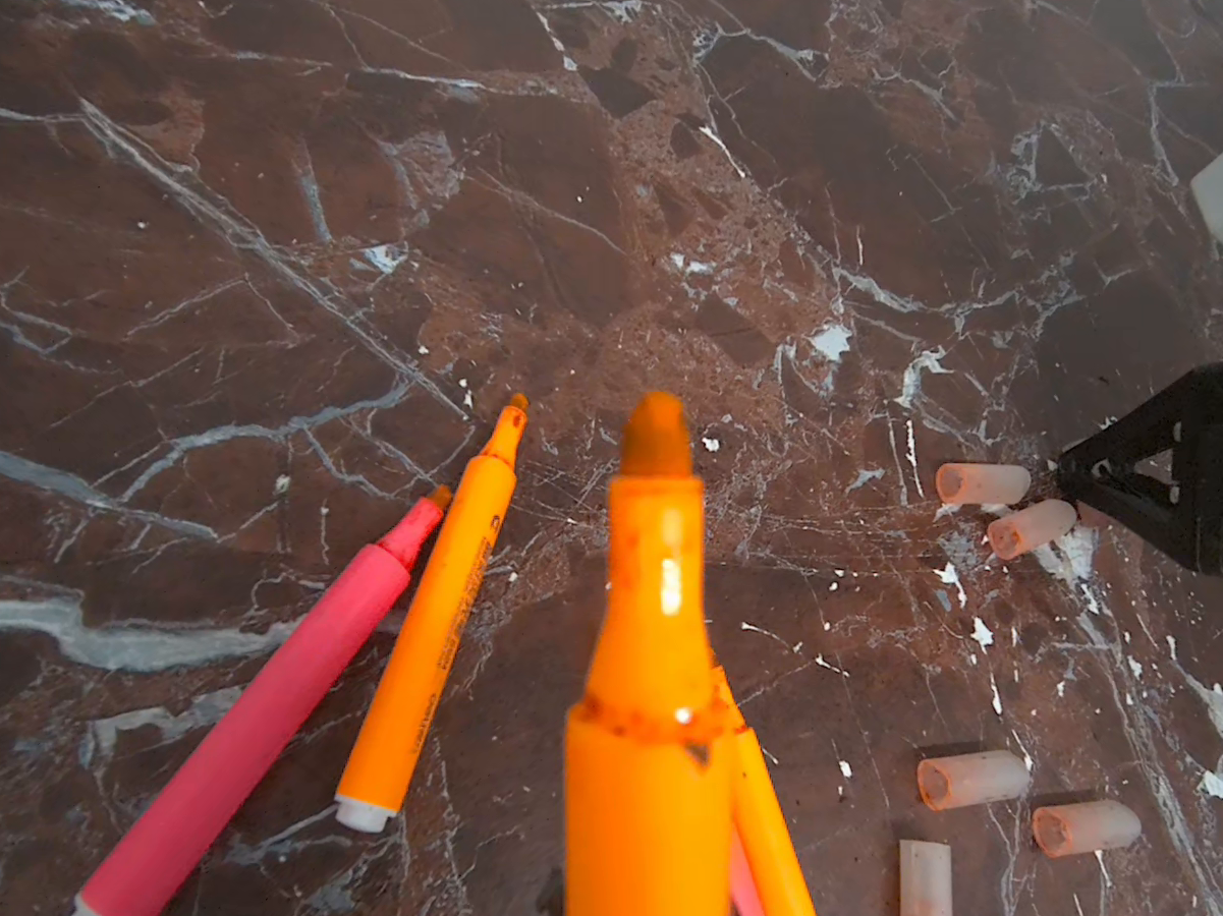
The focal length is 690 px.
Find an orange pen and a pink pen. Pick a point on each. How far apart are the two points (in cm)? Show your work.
Orange pen: pixel (432, 624), depth ≈ 18.3 cm
Pink pen: pixel (267, 718), depth ≈ 16.5 cm
Gap in the image plane ≈ 3.9 cm
Depth gap = 18.3 - 16.5 = 1.8 cm
Total distance = √(gap in the image plane² + depth gap²) = √(3.9² + 1.8²) = 4.3 cm
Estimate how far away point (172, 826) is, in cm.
15.2
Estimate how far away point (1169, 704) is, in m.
0.292
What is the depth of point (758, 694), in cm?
22.6
